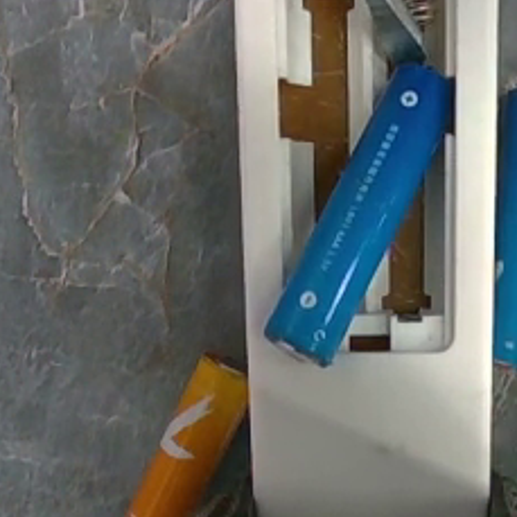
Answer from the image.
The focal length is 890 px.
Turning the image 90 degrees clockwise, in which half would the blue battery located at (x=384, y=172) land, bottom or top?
bottom
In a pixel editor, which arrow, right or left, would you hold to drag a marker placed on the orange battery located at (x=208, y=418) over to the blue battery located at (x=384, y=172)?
right
